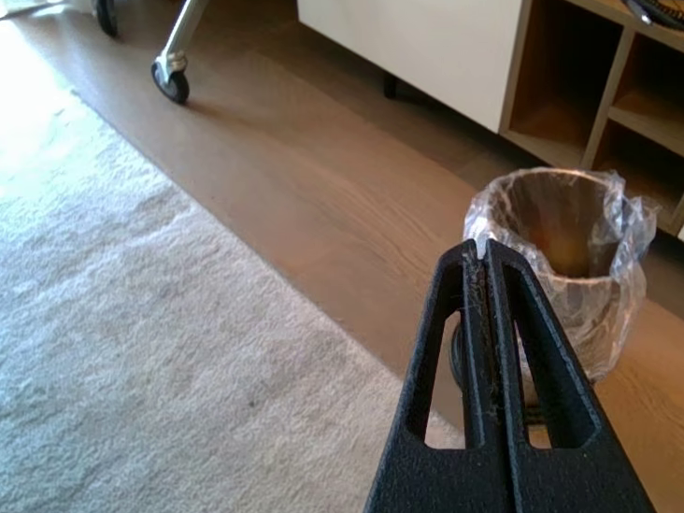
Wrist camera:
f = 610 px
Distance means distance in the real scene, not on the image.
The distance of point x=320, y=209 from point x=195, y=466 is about 527 mm.
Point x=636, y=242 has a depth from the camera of 661 mm.
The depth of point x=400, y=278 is 1048 mm.
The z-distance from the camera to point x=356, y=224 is 1144 mm.
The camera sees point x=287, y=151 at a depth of 1302 mm.
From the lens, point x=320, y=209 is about 1176 mm away.
